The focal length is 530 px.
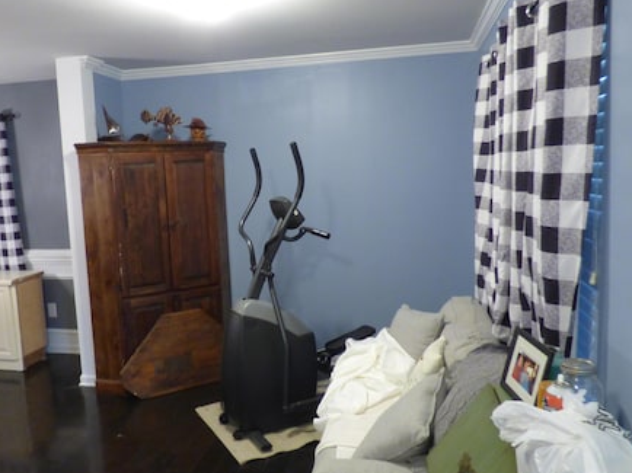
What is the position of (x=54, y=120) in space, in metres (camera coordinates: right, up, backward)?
(-2.26, 1.01, -4.38)

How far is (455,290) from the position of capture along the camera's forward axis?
405 cm

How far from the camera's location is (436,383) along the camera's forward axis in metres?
2.05

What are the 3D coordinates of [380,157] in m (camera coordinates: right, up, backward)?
(0.47, 0.59, -4.01)

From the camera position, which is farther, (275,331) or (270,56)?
(270,56)

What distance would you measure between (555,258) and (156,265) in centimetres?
285

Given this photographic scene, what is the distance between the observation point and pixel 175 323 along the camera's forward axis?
3.74 m

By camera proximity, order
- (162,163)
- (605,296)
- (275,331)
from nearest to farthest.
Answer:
(605,296) → (275,331) → (162,163)

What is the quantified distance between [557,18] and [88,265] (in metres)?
3.17

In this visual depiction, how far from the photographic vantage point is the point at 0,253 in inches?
177

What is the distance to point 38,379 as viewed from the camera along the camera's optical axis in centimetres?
398

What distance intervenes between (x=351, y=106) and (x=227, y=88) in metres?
0.98

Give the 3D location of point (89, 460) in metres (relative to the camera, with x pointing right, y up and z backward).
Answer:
(-1.25, -1.24, -2.82)

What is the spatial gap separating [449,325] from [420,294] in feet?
4.35

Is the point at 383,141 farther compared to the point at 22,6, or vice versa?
the point at 383,141

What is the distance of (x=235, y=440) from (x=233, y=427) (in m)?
0.17

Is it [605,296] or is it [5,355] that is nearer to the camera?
[605,296]

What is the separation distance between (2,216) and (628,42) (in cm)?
470

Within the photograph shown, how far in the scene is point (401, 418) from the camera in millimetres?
1906

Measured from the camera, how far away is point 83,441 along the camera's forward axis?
9.91 feet

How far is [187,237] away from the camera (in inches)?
151

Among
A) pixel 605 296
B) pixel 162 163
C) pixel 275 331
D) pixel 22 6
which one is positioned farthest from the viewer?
pixel 162 163

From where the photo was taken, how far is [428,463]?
175 cm
